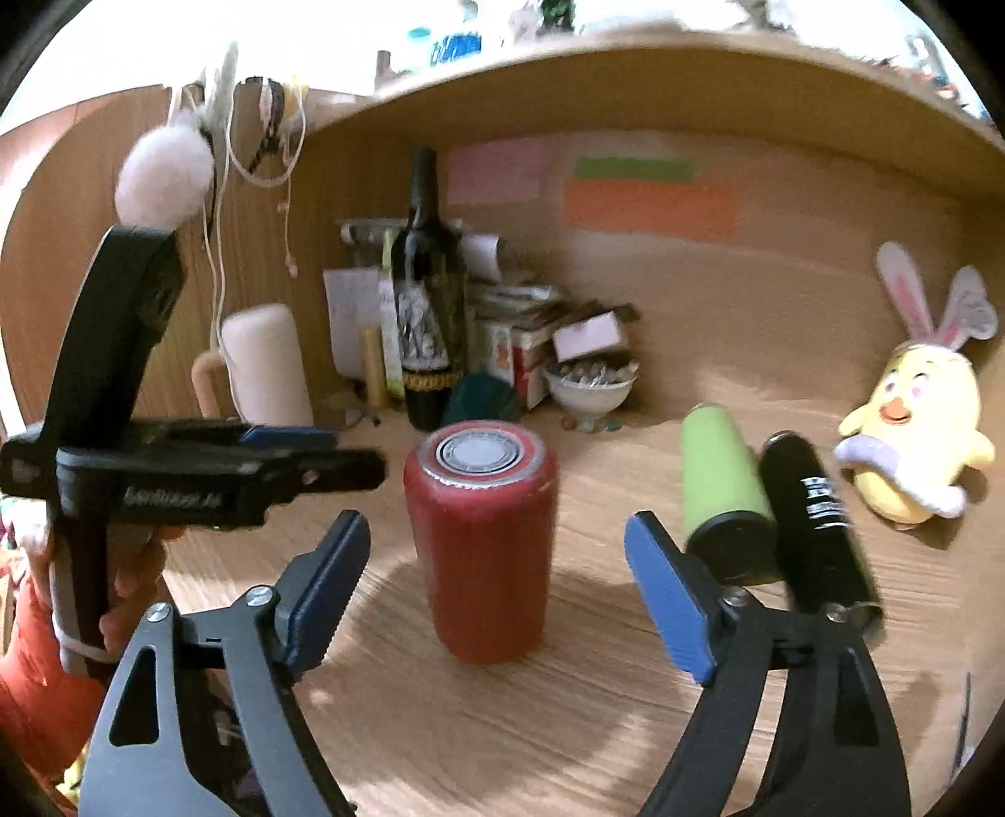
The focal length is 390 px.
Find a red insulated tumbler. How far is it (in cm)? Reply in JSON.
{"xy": [483, 481], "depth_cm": 12.8}
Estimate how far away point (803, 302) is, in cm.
31.4
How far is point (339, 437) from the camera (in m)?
0.415
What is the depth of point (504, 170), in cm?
44.3
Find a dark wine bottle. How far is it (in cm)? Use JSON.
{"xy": [427, 268], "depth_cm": 34.4}
